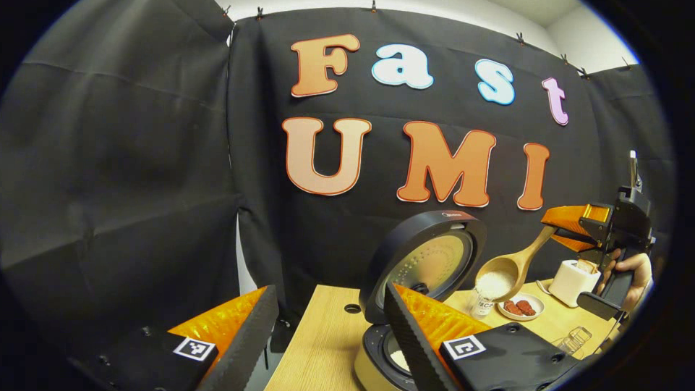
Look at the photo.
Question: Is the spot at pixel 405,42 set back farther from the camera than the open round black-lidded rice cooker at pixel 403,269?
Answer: yes

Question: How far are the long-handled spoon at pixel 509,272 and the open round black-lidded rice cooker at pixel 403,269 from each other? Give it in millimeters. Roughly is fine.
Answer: approx. 180 mm

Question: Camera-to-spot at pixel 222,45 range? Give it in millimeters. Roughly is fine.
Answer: approx. 710 mm

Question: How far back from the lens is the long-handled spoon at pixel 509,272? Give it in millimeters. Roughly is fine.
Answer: approx. 279 mm

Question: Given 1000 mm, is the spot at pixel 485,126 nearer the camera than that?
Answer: yes

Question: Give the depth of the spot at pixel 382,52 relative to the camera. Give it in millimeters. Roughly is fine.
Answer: approx. 749 mm

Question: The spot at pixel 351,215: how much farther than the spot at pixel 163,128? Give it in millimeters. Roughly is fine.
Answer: approx. 374 mm

